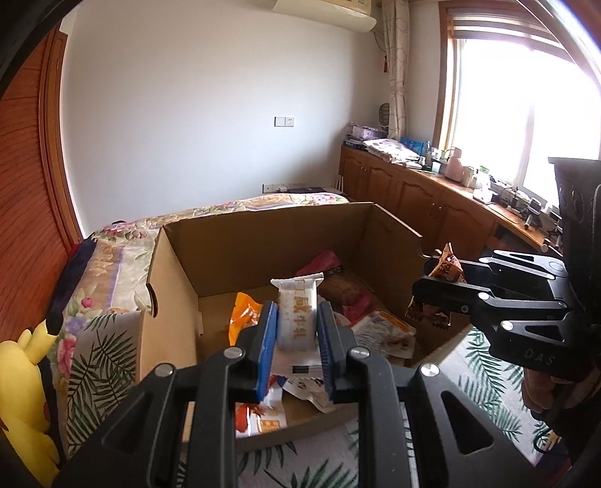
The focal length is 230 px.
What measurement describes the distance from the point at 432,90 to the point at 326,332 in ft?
6.820

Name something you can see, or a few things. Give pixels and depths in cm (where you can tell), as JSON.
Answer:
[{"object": "pink-red bag", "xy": [323, 263], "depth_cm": 33.9}, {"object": "flat white wrapper", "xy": [308, 383], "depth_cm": 20.7}, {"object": "yellow plush toy", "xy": [26, 390]}, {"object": "big brown cardboard box", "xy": [263, 240], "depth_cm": 30.2}, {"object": "orange bag", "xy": [244, 315], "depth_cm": 24.1}]

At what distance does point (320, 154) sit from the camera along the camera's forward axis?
79.04 inches

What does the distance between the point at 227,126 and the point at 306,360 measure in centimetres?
185.8

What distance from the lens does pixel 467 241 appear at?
1074 millimetres

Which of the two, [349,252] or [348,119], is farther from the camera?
[348,119]

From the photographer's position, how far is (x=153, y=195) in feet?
5.209

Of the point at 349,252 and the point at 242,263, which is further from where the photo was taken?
the point at 349,252

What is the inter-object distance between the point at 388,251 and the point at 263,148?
5.704 ft

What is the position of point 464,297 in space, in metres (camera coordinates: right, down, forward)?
(0.096, 0.028, 0.107)

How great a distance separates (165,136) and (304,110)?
3.773 ft

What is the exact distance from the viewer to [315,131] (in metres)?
1.862

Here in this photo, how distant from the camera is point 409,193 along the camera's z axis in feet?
4.688

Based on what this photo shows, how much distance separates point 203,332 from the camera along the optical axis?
0.862 feet

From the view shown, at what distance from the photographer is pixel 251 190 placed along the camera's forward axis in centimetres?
194.8

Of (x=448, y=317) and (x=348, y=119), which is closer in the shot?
(x=448, y=317)

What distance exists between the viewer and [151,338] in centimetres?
13.3

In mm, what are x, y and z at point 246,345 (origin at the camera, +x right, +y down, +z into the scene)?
(-21, 39, 86)
